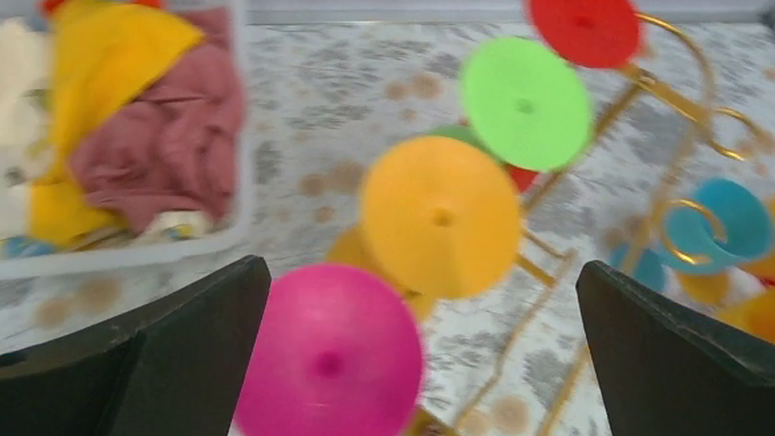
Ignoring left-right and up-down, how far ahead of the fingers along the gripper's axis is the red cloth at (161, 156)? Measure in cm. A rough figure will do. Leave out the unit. 25
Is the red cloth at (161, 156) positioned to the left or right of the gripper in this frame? left
